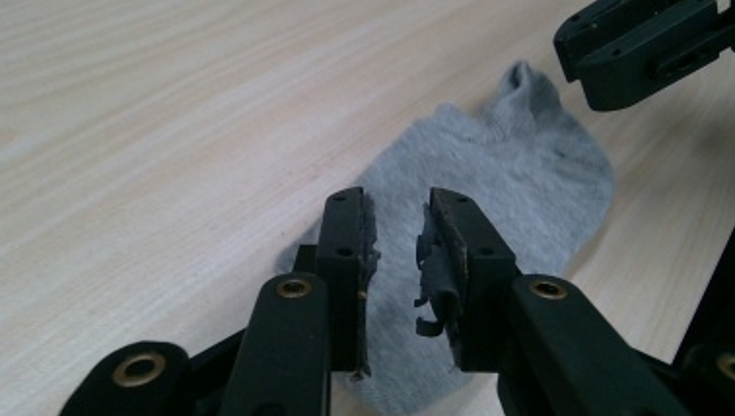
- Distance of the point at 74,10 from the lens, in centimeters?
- 20.9cm.
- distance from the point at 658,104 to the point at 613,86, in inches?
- 5.2in.
